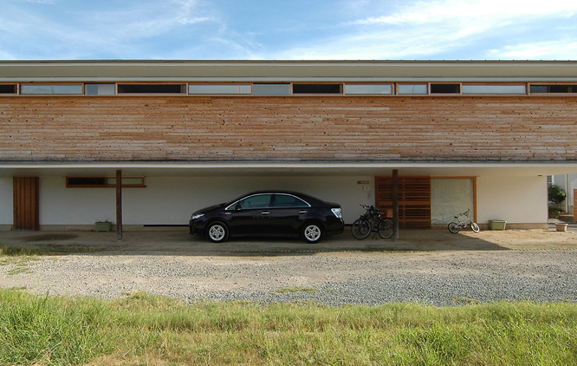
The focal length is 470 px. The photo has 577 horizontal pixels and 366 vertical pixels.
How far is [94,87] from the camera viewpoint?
13.7 m

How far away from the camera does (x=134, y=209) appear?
16361mm

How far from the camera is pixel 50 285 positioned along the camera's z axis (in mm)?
7882

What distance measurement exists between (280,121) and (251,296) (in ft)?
23.7

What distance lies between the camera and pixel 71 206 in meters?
16.3

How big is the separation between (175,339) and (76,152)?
1033 cm

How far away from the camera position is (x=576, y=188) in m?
21.7

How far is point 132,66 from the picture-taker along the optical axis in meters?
13.1

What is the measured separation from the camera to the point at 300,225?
1328 centimetres

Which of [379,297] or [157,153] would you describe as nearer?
[379,297]

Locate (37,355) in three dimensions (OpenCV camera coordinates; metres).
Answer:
(-2.29, 1.57, 4.24)

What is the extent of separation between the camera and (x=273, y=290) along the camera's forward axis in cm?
753

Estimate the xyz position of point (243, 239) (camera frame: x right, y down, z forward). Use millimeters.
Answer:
(-1375, 1700, 14062)

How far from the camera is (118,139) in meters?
13.5

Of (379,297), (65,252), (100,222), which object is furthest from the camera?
(100,222)

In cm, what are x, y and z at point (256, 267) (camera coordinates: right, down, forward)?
(-68, 176, 977)

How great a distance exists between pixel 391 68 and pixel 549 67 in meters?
4.40

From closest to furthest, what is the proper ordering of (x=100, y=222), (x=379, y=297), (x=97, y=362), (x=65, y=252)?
(x=97, y=362) → (x=379, y=297) → (x=65, y=252) → (x=100, y=222)

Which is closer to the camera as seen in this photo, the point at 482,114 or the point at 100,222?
the point at 482,114

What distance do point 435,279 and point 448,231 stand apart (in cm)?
860

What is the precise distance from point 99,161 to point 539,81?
12921 mm

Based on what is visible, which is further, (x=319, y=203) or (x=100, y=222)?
(x=100, y=222)

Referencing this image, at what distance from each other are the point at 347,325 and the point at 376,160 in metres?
8.64
